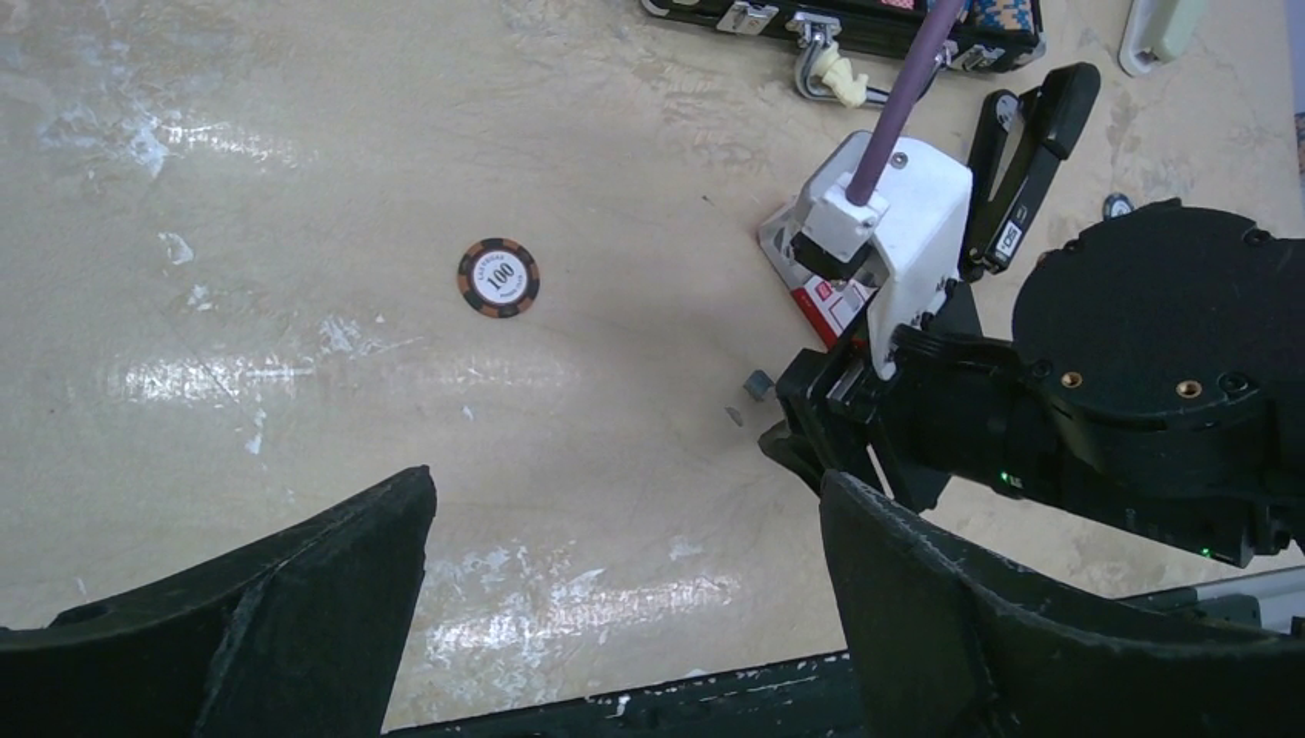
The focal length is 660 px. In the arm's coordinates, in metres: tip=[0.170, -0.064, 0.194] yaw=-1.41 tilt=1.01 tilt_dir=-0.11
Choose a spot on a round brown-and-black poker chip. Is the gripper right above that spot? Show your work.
Round brown-and-black poker chip: at (496, 268)
Spot straight below the gripper: (490, 464)
Offset right in the image ~ -0.002 m
Offset up in the image ~ 0.096 m
Image right, in the arm's axes = (cos(yaw), sin(yaw)) = (cos(-1.41), sin(-1.41)) = (0.160, -0.987)
Image up, in the arm's axes = (-sin(yaw), cos(yaw)) = (0.987, 0.160)
Move = offset right * image right + offset up * image up = -0.002 * (0.160, -0.987) + 0.096 * (0.987, 0.160) = (0.094, 0.017) m
New position = tip + move = (0.170, -0.064) + (0.094, 0.017) = (0.264, -0.047) m
Length of the move = sqrt(0.094**2 + 0.017**2) = 0.096 m
Lined up (within 0.02 m)? 0.096 >= 0.02, so no
